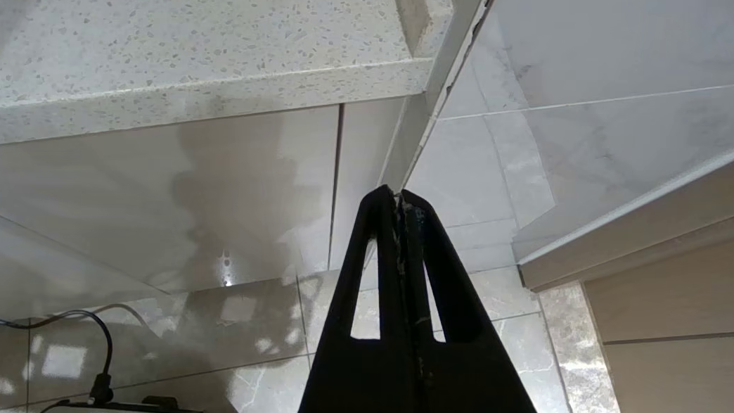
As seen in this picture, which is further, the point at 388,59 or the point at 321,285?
the point at 321,285

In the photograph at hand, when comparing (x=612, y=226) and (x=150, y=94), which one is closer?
(x=150, y=94)

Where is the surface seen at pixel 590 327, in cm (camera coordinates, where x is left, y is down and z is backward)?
(-53.7, 29.0, -108.2)

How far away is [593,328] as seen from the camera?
3.525ft

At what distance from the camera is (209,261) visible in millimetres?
756

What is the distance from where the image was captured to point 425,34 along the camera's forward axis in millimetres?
270

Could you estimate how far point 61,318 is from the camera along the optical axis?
96.3cm

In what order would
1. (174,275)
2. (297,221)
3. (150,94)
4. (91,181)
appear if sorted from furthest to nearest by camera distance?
1. (174,275)
2. (297,221)
3. (91,181)
4. (150,94)

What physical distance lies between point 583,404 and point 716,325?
1.385 ft

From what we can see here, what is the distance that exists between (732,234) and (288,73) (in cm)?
64.4

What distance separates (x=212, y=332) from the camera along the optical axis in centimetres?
97.6

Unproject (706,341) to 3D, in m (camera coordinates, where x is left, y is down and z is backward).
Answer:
(-0.548, 0.218, -0.729)

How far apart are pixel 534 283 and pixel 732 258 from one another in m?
0.418

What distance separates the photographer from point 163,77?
26.3cm

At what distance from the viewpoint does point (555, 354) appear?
106.1cm

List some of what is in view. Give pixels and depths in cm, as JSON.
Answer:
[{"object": "tabletop", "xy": [133, 32], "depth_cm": 27.2}]

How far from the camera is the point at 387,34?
291mm

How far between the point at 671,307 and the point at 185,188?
81.4cm
